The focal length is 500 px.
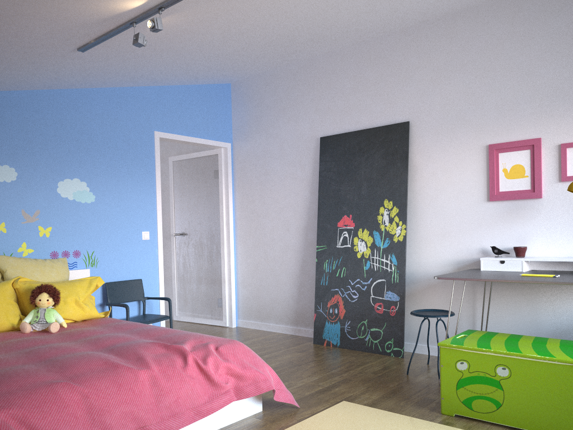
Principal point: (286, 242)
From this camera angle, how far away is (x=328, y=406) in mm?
3053

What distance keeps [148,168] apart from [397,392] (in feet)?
10.4

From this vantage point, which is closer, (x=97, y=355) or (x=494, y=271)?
(x=97, y=355)

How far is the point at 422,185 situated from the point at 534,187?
892mm

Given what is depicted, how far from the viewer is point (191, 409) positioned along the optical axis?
2.51 meters

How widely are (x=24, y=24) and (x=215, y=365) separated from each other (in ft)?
6.50

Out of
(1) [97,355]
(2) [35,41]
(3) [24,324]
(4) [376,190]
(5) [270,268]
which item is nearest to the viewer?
(1) [97,355]

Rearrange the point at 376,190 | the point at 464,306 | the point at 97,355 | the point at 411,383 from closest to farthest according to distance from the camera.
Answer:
1. the point at 97,355
2. the point at 411,383
3. the point at 464,306
4. the point at 376,190

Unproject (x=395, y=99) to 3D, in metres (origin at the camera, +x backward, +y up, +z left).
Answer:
(-4.38, 1.26, -0.97)

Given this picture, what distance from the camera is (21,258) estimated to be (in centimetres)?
375

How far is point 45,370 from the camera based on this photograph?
2.35 meters

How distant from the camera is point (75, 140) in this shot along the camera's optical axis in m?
4.34

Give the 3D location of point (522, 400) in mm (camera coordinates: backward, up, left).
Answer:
(-2585, -825, -1230)

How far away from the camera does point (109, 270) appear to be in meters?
4.57

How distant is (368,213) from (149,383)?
2.65 meters

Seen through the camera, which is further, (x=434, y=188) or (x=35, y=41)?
(x=434, y=188)

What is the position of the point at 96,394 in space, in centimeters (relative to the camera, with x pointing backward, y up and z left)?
(-223, -68, 85)

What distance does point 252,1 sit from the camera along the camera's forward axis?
8.96ft

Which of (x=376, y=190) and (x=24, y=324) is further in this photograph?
(x=376, y=190)

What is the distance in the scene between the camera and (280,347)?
4649mm

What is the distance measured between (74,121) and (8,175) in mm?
757

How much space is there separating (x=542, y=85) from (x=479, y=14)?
789 millimetres

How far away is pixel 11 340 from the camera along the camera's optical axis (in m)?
3.00
